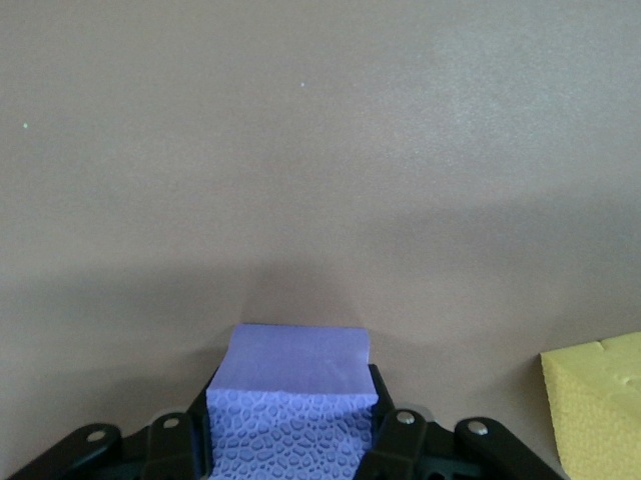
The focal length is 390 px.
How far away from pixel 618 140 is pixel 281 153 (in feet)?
0.490

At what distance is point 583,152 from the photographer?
0.171 meters

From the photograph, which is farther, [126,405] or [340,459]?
[126,405]

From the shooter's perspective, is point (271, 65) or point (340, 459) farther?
point (271, 65)

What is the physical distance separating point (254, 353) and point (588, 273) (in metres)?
0.153

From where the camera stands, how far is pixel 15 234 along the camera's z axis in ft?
0.576

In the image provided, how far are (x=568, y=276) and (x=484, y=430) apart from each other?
106 mm

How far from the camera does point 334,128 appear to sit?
0.170 meters

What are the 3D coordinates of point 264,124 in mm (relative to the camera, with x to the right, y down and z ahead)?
(-26, -52, 170)

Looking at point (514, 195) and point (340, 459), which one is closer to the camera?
point (340, 459)

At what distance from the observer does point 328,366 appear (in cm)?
14.2

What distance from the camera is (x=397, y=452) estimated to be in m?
0.095

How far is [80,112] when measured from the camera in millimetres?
170

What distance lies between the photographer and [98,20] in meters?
0.166

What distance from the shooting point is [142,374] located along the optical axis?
18.2cm

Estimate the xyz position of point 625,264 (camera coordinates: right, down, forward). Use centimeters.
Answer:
(13.9, 1.1, 17.6)

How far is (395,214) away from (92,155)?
13.8cm

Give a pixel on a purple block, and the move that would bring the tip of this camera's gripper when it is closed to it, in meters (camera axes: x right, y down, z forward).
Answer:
(290,395), offset (0.001, -0.011, -0.041)
